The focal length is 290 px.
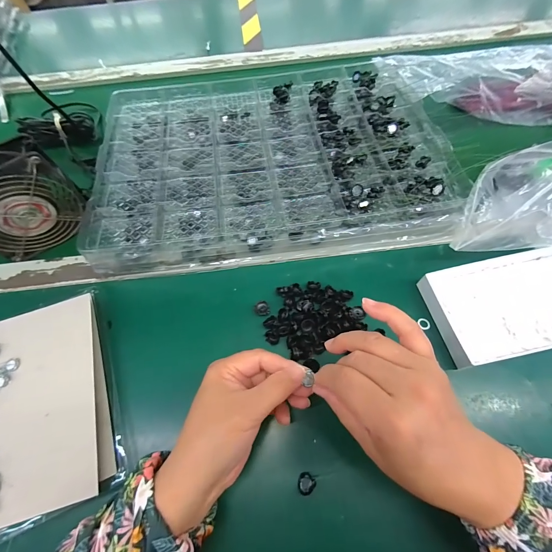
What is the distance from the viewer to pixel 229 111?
451 millimetres

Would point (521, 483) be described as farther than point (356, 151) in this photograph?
No

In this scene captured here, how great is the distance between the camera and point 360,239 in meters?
0.351

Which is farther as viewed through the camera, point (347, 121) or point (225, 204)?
point (347, 121)

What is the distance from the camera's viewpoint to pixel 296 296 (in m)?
0.328

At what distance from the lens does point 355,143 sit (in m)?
0.393

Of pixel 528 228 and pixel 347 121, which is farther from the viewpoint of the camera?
pixel 347 121

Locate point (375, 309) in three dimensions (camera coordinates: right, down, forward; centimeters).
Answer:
(7.2, 2.4, 20.8)

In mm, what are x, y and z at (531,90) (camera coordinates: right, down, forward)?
(392, -285, 441)

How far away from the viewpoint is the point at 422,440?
157 mm

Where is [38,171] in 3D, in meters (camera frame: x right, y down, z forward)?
(-0.258, -0.113, 0.311)

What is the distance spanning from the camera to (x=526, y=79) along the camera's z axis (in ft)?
1.522

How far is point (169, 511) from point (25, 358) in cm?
23.0

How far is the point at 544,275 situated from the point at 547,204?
0.347 feet

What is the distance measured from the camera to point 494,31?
0.588 metres

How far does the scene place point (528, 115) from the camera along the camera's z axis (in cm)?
45.2

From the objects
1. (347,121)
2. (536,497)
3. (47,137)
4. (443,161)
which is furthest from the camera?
(47,137)

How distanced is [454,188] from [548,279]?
0.481 feet

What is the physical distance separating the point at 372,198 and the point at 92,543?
14.99 inches

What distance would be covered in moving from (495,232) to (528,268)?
82 millimetres

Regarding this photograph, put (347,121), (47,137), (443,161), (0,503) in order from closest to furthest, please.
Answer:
(0,503) < (443,161) < (347,121) < (47,137)

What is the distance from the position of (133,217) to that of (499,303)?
16.92 inches

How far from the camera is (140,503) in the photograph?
0.182m
